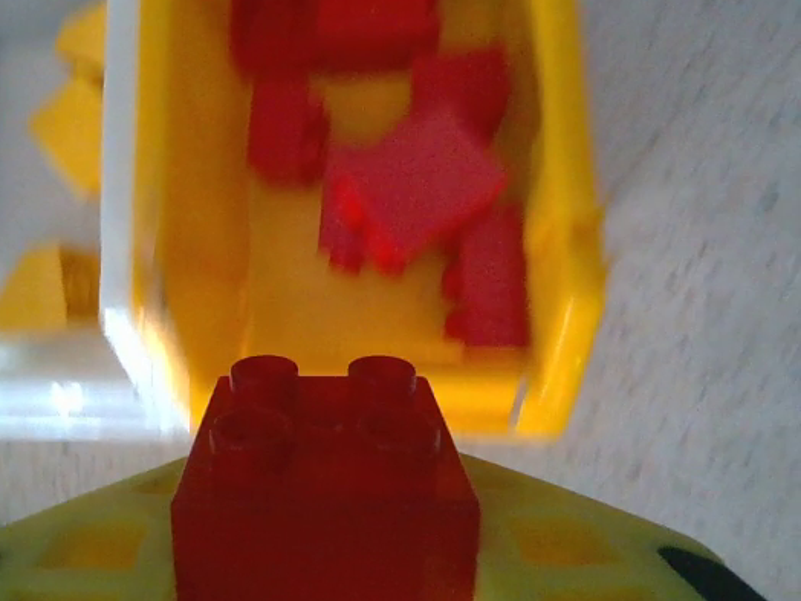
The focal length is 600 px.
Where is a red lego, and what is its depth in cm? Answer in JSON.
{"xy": [327, 506], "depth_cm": 6.3}
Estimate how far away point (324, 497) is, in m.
0.064
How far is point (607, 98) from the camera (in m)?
0.223
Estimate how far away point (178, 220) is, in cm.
17.5
